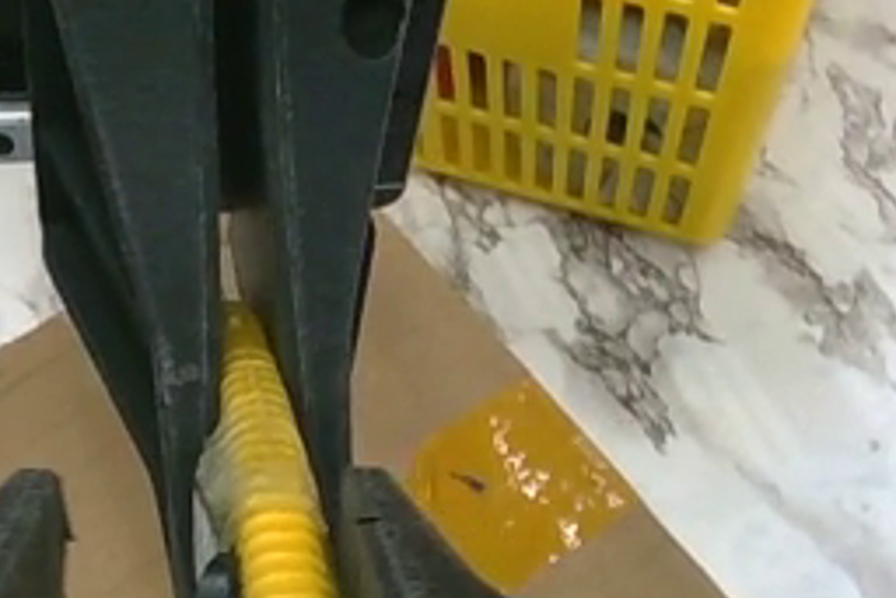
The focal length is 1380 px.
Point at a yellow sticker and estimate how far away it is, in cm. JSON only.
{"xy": [509, 473], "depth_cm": 37.0}
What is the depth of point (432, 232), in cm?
63.7
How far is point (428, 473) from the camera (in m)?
0.37
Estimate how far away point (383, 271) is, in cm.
41.2
